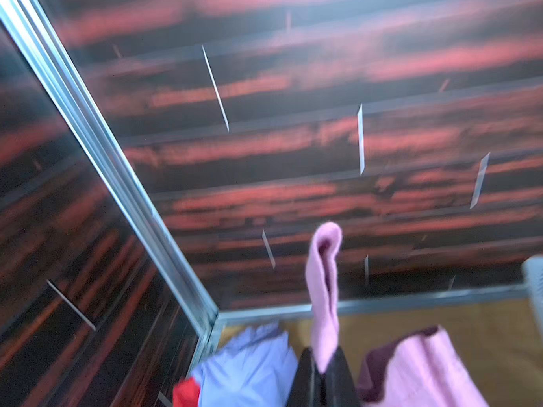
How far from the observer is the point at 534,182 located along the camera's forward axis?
412mm

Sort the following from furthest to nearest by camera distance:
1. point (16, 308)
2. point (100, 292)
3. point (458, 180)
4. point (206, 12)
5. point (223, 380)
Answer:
point (223, 380)
point (100, 292)
point (458, 180)
point (16, 308)
point (206, 12)

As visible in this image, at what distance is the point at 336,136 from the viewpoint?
41.0 centimetres

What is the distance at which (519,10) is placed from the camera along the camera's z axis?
0.287 metres

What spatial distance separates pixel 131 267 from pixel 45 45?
35.5 cm

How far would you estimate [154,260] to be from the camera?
0.620 metres

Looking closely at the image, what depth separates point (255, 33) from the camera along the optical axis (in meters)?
0.358

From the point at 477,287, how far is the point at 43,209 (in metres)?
0.876

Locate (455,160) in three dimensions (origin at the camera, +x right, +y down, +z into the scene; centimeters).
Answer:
(31.5, -6.9, 40.8)

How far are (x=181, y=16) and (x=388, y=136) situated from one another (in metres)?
0.323

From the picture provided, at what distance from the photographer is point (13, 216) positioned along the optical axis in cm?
39.7

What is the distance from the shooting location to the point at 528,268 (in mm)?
512

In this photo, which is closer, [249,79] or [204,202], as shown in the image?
[249,79]

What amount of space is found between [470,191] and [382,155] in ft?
0.628

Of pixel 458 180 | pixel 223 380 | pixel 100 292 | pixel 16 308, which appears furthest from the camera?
pixel 223 380

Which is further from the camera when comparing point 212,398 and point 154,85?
point 212,398

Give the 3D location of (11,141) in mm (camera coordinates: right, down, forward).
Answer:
(-330, -75, 404)

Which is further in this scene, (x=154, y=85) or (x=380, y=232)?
(x=380, y=232)

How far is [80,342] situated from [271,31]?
0.517 metres

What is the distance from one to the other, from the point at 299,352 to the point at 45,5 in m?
0.695

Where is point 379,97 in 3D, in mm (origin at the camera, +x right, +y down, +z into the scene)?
(159, -146, 368)

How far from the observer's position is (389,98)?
367 mm

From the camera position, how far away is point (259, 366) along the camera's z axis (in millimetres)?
544
